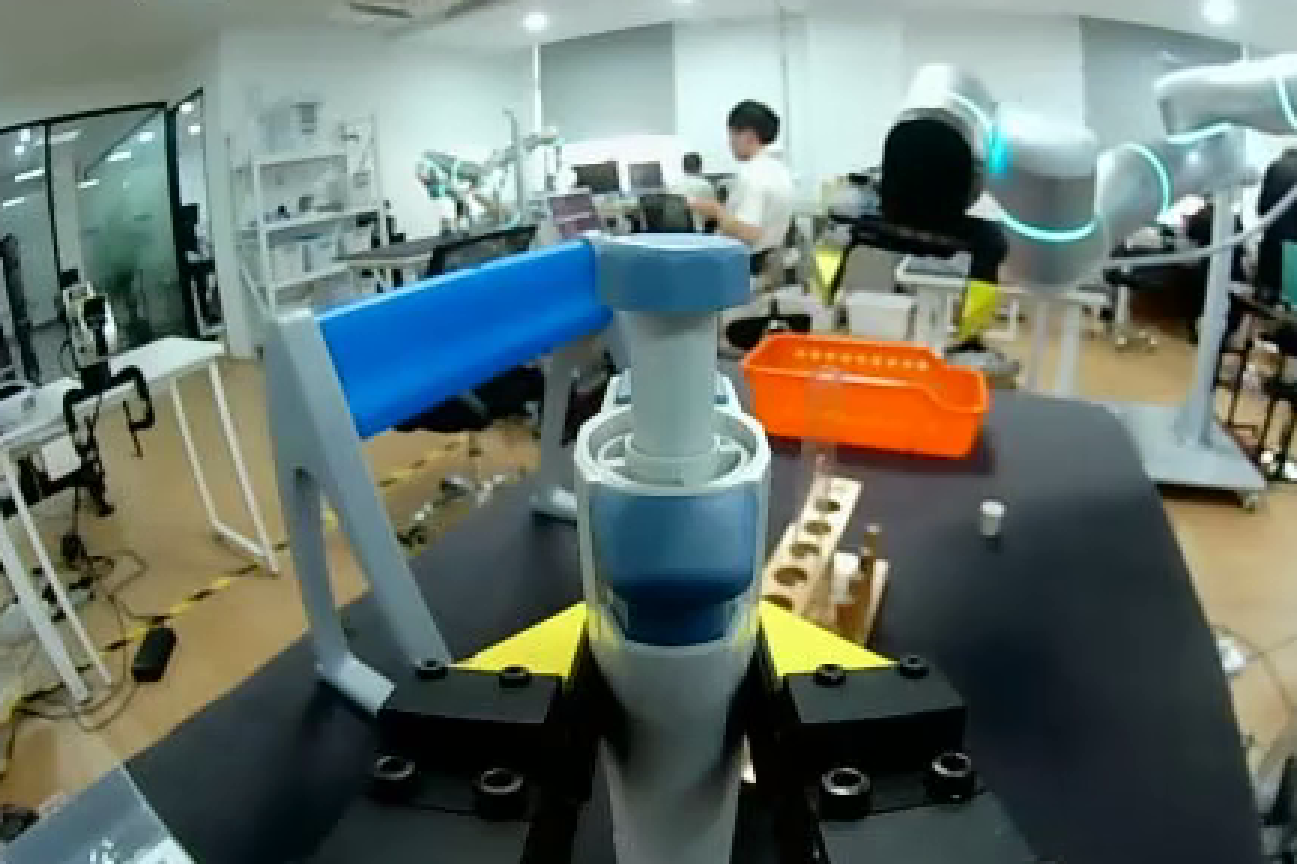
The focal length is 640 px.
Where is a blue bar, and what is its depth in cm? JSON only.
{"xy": [419, 342], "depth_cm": 33.5}
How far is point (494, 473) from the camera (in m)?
2.332
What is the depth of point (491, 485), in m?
2.036
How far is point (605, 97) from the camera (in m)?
6.060
